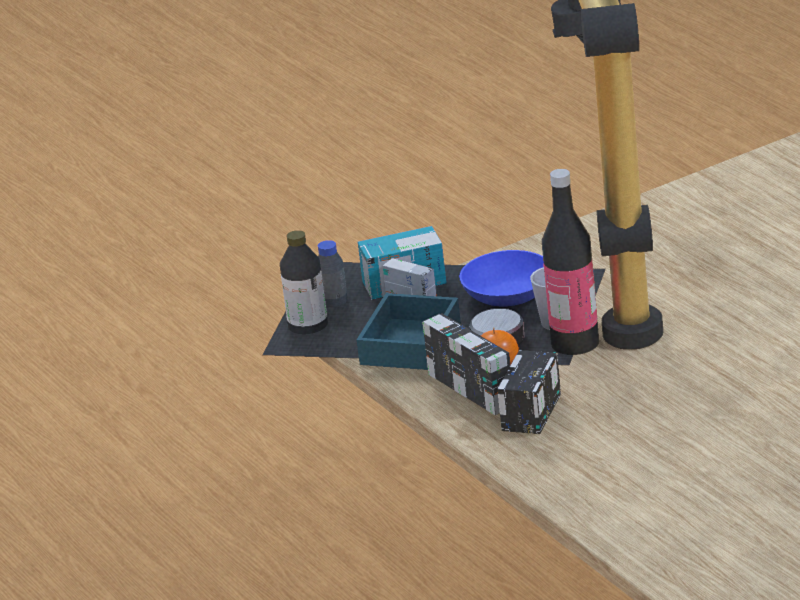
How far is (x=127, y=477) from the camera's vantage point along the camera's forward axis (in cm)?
609.7

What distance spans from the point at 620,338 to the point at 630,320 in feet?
0.106

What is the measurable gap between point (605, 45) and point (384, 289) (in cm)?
70.4

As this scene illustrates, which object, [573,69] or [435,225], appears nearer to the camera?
[435,225]

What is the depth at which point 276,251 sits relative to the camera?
6.815 m

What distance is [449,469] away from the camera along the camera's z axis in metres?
6.004

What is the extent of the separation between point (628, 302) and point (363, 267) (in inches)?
19.48

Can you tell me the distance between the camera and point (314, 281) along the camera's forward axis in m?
5.232

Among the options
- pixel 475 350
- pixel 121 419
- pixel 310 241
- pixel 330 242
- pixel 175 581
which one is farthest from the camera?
pixel 310 241

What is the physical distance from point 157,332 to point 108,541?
2.471ft

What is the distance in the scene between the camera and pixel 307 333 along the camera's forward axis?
5269mm

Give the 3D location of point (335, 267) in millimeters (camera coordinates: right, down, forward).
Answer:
(-105, -53, 5306)

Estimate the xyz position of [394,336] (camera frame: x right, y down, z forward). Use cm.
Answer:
(-0.9, 5.8, 522.8)

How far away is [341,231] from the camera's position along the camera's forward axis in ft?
22.513

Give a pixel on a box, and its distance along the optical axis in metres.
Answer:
(408, 278), 5.272 metres

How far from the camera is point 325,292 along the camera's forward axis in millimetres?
5328

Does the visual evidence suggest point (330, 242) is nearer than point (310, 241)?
Yes

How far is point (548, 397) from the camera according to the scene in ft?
16.268
